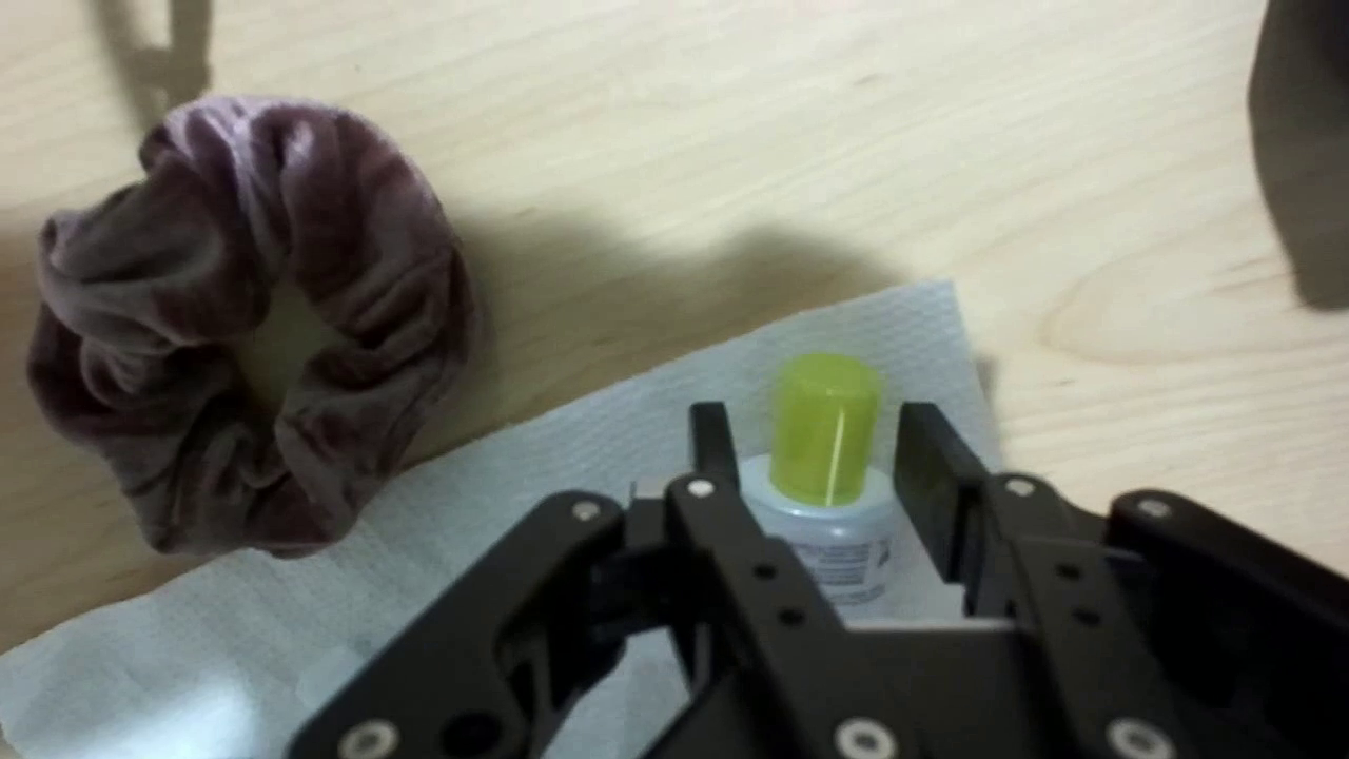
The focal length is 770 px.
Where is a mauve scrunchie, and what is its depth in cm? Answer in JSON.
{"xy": [212, 285], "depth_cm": 14.2}
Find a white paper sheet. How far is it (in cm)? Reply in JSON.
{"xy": [443, 543], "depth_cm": 19.9}
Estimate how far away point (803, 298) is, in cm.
17.9
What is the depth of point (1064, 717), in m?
0.074
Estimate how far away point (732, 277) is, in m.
0.177
